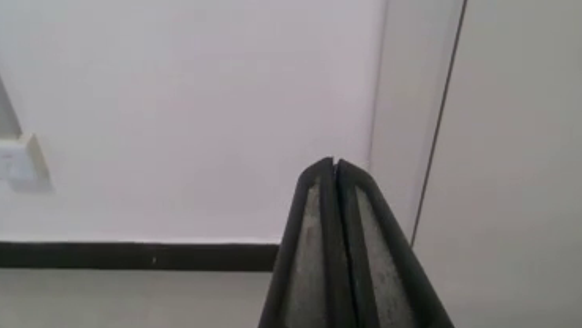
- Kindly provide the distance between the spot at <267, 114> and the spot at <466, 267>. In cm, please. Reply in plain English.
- ~32.3 cm
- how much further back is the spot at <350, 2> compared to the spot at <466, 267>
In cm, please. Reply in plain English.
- Around 9.2 cm, I think.
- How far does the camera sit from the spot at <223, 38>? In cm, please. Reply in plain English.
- The camera is 63.0 cm from the spot at <223, 38>.
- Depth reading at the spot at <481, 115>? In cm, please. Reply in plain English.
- About 40.0 cm.
